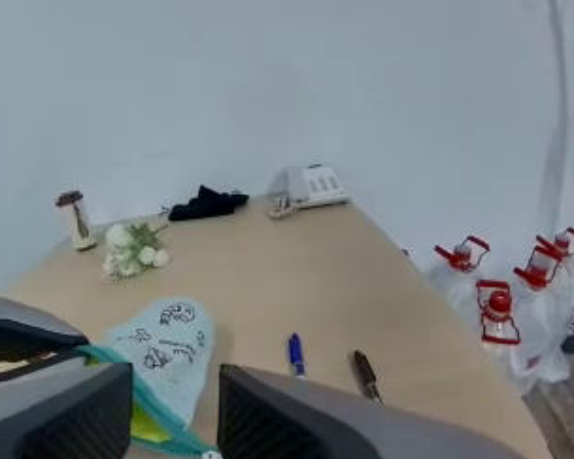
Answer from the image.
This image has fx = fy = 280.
between the surface at (159, 291) and the pens @ (297, 357) which is further from camera
The surface at (159, 291).
What's the camera's distance to the surface at (363, 365)? Round it. Say it as you would aloud.
Thirteen inches.
For the surface at (350, 240) and the surface at (352, 184), whose distance to the camera is larger?
The surface at (352, 184).
How much distance lies between the surface at (159, 291) and the pens @ (297, 357), point to point? Round it. Say it as you would aloud.
Twelve inches.
